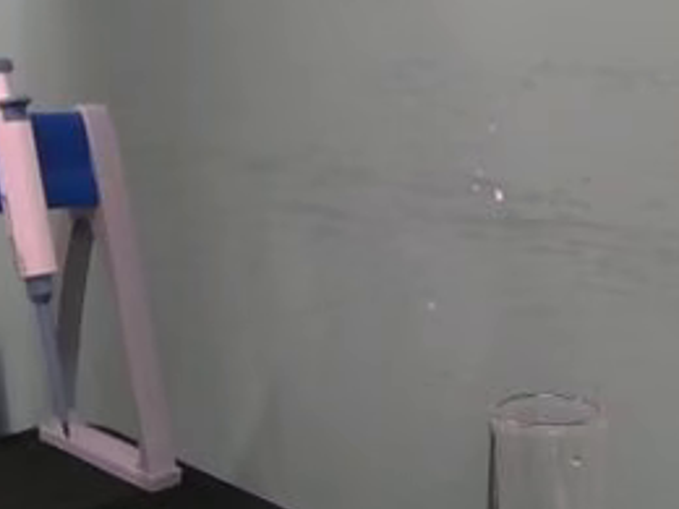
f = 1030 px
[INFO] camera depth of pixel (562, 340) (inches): 34.2
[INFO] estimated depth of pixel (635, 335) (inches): 31.9
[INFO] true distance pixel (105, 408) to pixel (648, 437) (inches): 35.5
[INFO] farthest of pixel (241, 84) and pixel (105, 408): pixel (105, 408)
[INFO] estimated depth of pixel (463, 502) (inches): 39.0
